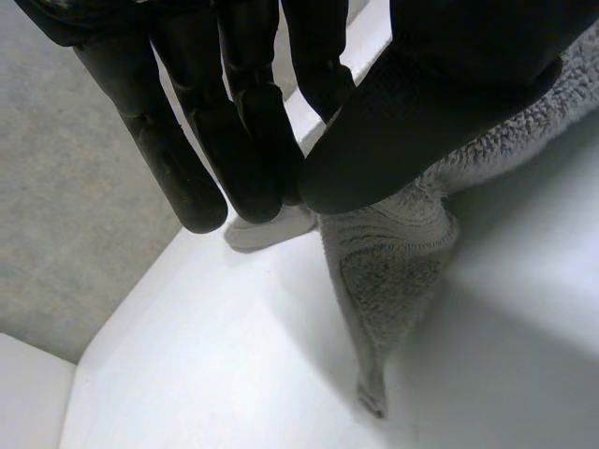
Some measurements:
Operator: What distance is pixel (165, 317) from the camera at? In centimetres, please.
Robot: 44.5
Operator: Give me the range from the camera to pixel (139, 184). In centimetres, please.
Robot: 61.0
Operator: So which is further, pixel (39, 170) or pixel (140, 354)?
Robot: pixel (39, 170)
Operator: Find the distance between pixel (171, 247) and the camera. In centimetres, please.
Robot: 61.6
Operator: In this picture, how far from the camera is pixel (80, 293)? In centimetres, please.
Robot: 60.2
Operator: Guess how far pixel (73, 193) is from the lens. In centimetres, please.
Robot: 57.1
Operator: Give me the direct distance from pixel (39, 170) to pixel (165, 317). In centimetres, please.
Robot: 31.6
